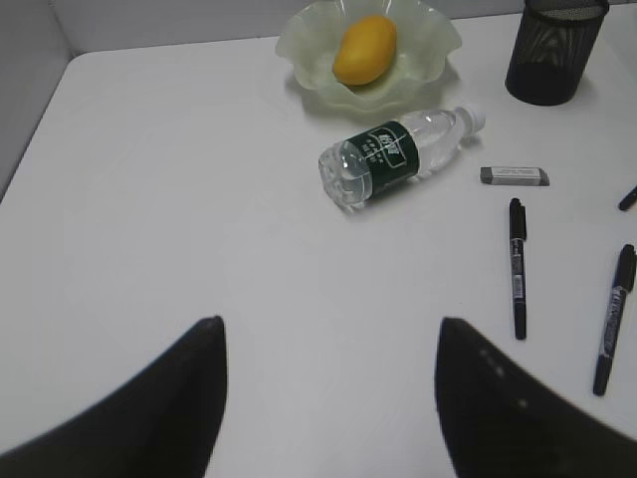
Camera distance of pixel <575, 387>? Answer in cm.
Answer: 34.4 cm.
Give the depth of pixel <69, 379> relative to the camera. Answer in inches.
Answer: 14.5 in.
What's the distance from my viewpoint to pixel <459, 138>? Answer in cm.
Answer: 48.3 cm.
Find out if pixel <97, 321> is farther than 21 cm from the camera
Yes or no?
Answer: Yes.
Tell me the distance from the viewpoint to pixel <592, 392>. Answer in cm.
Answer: 34.1 cm.
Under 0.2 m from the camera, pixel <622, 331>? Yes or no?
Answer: No.
